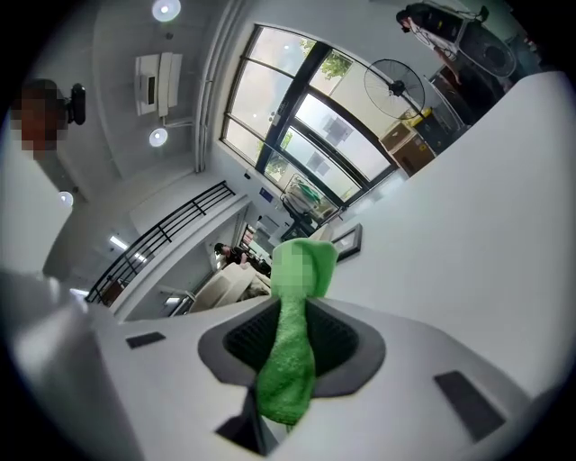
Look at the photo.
### Where along the depth axis is the surface at (x=174, y=195), counting from the camera? In m, please.
Roughly 3.47 m from the viewpoint.

### Relative to the camera, is the surface at (x=284, y=146) farther off than the surface at (x=231, y=200)? Answer yes or no.
no

### Is the surface at (x=216, y=176) out past 2 m from the camera? Answer yes or no.
yes

### How far into the scene is the surface at (x=222, y=132), counting from the camera? In m, please.
It's about 3.61 m away.

### what is distance between the surface at (x=223, y=128) and the surface at (x=231, y=200)
In m, please.
Just about 2.41 m.

### distance the surface at (x=174, y=195) and the surface at (x=216, y=176)
In m, please.
1.71 m

### The surface at (x=284, y=146) and the surface at (x=309, y=130): distance? In m, please.
Roughly 0.76 m in a straight line.

